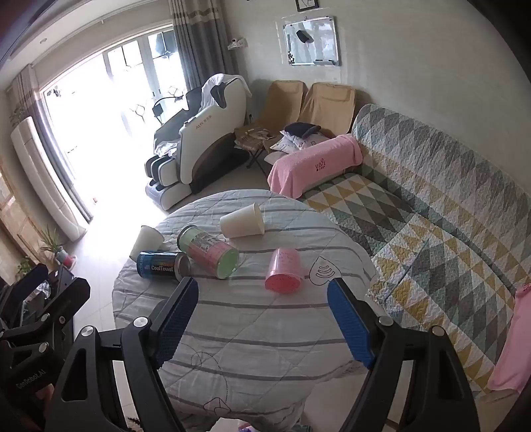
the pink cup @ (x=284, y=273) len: 8.4 centimeters
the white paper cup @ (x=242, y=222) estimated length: 9.5 centimeters
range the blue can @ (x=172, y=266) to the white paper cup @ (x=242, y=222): 17.5 centimeters
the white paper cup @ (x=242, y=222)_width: 5.9 centimeters
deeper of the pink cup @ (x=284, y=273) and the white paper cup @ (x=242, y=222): The white paper cup
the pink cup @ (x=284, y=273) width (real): 5.9 centimeters
